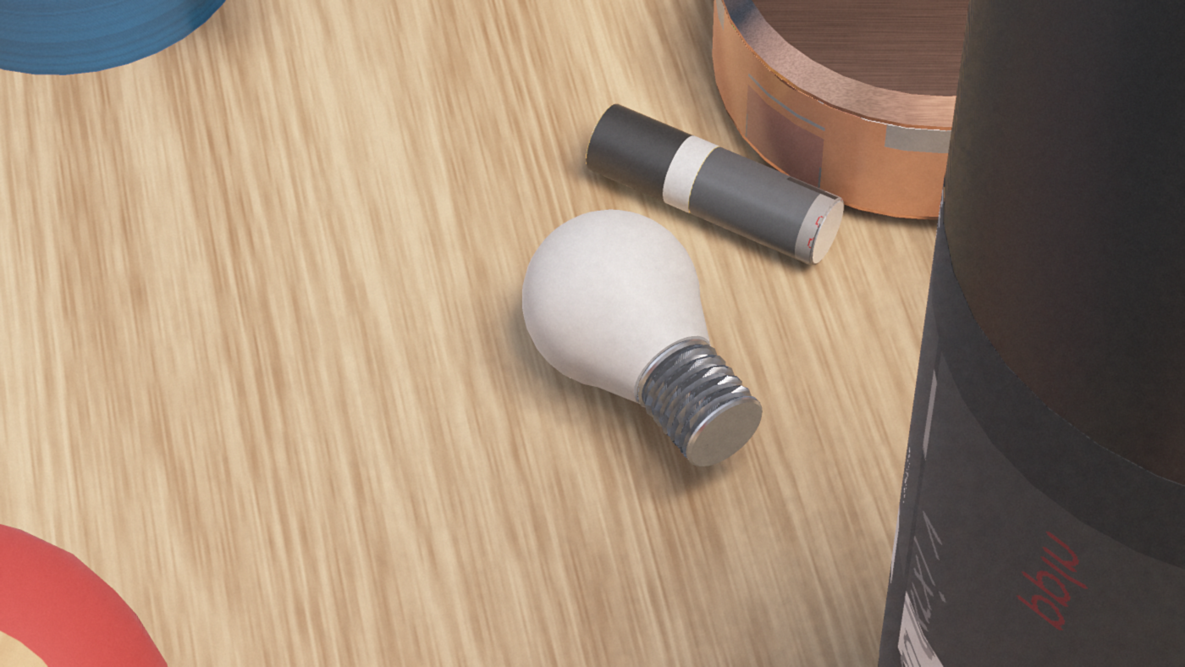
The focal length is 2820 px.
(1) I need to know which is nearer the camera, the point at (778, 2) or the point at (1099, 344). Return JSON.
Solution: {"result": "point at (1099, 344)"}
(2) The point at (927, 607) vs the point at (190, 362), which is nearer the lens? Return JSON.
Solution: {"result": "point at (927, 607)"}
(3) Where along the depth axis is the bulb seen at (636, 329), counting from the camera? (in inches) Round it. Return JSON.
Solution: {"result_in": 20}
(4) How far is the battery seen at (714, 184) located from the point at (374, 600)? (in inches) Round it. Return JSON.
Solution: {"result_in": 4}
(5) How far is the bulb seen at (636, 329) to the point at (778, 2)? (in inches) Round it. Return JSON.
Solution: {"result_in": 3}
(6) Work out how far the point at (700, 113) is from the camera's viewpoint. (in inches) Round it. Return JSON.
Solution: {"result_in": 22}
